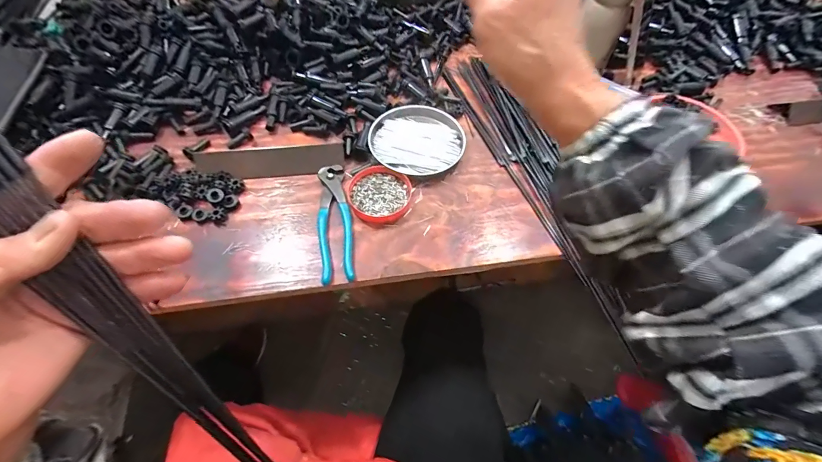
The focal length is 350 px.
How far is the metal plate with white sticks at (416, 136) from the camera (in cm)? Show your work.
Edge pixels: (367, 140), (466, 140)
True span across the line of sight ≈ 14.3 cm
Apparent span = 466 - 367 = 99 px
Distance = focal length · true span / apparent span = 350 · 14.3 / 99 = 50.6 cm
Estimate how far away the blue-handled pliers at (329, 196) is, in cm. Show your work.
Edge pixels: (324, 166), (329, 284)
True span across the line of sight ≈ 14.4 cm
Apparent span = √((329 - 324)² + (284 - 166)²) = 118 px
Distance = focal length · true span / apparent span = 350 · 14.4 / 118 = 42.7 cm
